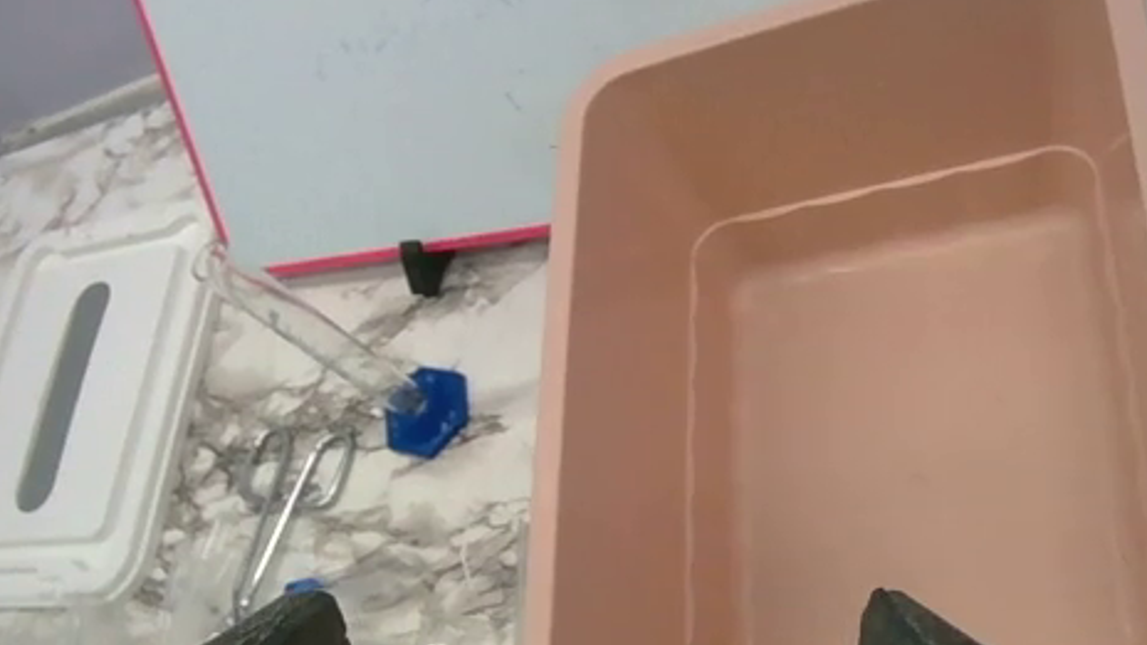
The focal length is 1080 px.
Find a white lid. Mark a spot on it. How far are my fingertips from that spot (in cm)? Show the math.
Where the fingertips would meet: pixel (598, 613), depth ≈ 14.9 cm
White lid: pixel (50, 505), depth ≈ 68.9 cm
Ahead = object depth − fingertip depth = 68.9 − 14.9 = 54.0 cm
Right of the fingertips ≈ -37.3 cm
Down from the fingertips ≈ 0.0 cm
Total distance = √(ahead² + right² + down²) = √(54.0² + (-37.3)² + 0.0²) = 65.6 cm
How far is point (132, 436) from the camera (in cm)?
67.9
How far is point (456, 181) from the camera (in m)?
0.583
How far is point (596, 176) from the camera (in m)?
0.428
